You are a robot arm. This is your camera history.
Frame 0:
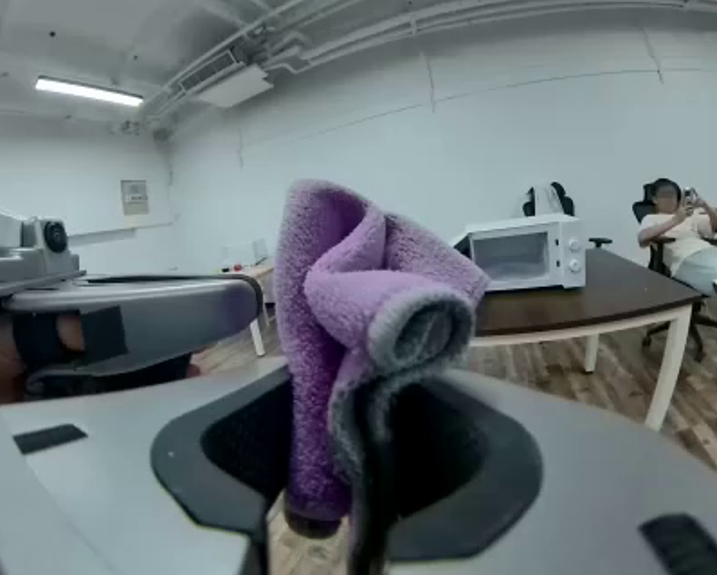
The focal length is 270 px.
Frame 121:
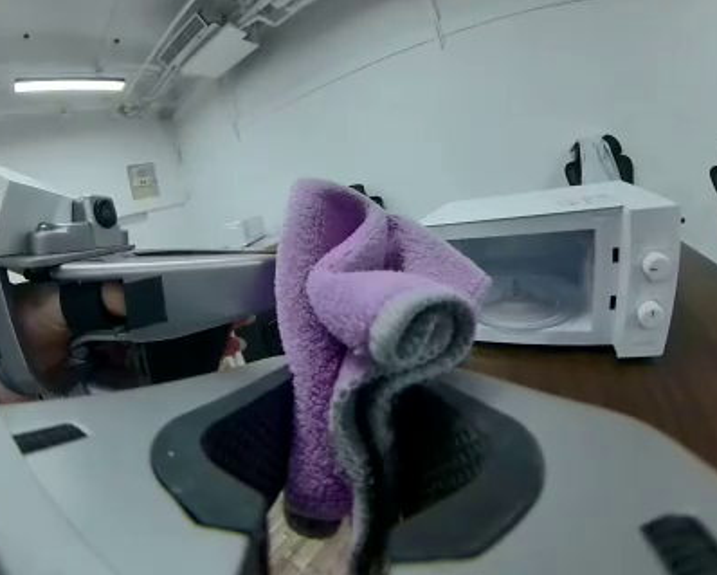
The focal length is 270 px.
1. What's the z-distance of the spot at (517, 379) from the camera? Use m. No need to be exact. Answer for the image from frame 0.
around 1.6 m
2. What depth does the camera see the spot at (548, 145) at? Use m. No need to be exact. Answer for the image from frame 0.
around 2.0 m
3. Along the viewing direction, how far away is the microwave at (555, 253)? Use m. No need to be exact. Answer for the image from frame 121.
around 0.6 m
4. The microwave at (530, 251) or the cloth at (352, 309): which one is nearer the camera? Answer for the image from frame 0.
the cloth
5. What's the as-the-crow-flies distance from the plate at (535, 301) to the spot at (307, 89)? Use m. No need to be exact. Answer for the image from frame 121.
around 2.8 m
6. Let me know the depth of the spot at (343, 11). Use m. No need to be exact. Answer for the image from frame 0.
around 1.9 m
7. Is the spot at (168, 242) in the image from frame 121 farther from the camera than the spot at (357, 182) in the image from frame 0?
yep
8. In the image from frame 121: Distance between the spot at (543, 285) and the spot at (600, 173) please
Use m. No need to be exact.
around 1.5 m
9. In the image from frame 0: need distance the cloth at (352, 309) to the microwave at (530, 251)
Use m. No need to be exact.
around 1.3 m
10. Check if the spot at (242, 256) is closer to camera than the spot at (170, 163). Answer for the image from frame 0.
yep
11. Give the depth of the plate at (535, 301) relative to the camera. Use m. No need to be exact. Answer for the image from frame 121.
around 0.5 m
